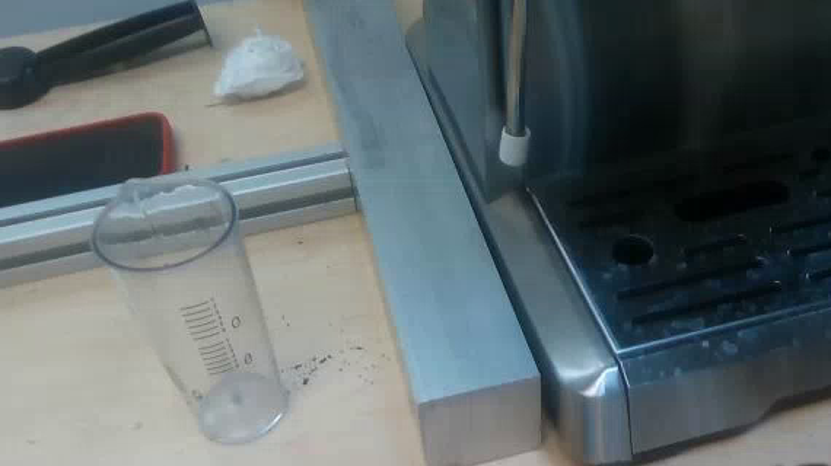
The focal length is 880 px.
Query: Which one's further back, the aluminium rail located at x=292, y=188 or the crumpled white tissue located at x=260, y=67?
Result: The crumpled white tissue
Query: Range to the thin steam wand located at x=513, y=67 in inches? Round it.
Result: 14 inches
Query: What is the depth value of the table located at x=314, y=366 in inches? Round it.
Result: 17 inches
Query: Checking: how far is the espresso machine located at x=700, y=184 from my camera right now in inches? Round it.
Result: 16 inches
